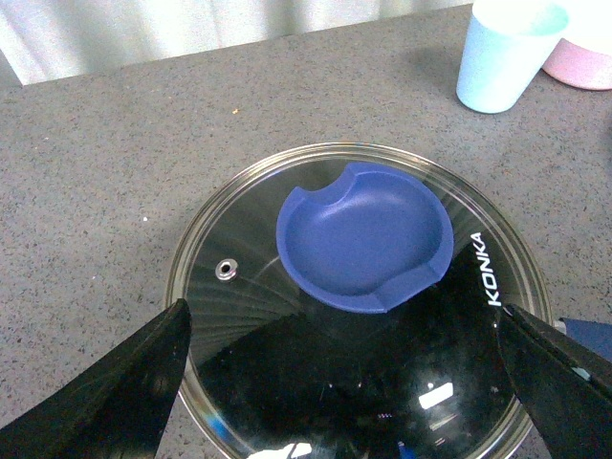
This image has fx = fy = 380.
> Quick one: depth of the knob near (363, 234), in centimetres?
13.6 centimetres.
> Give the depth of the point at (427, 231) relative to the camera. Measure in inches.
5.2 inches.
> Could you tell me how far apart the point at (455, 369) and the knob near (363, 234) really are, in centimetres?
6.6 centimetres.
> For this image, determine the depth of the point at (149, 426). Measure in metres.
0.081 metres.
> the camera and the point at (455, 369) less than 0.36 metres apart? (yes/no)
Yes.
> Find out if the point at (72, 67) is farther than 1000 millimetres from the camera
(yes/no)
No.
